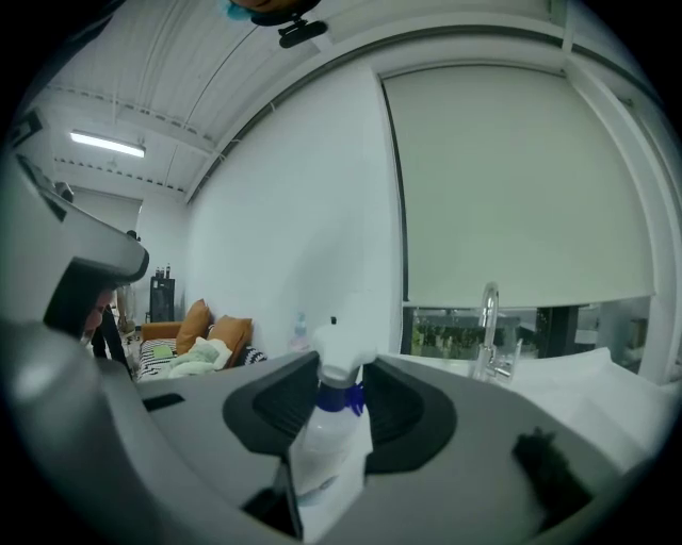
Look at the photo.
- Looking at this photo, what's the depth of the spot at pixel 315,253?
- 616 mm
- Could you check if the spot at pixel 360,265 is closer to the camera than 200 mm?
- no
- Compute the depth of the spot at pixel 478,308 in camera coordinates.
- 470 mm
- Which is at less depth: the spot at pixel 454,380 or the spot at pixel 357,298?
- the spot at pixel 454,380
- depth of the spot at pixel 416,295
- 588 mm
